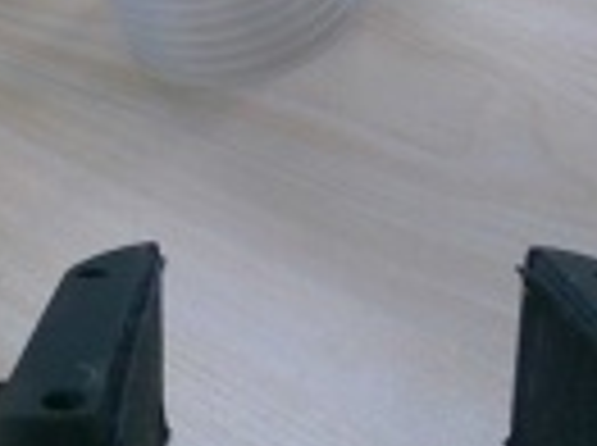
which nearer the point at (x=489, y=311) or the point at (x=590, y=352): The point at (x=590, y=352)
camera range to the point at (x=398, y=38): 0.253 metres
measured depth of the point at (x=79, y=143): 0.256 metres
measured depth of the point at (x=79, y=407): 0.074 metres
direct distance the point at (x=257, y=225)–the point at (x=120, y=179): 0.041 metres
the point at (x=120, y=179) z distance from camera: 0.244 metres
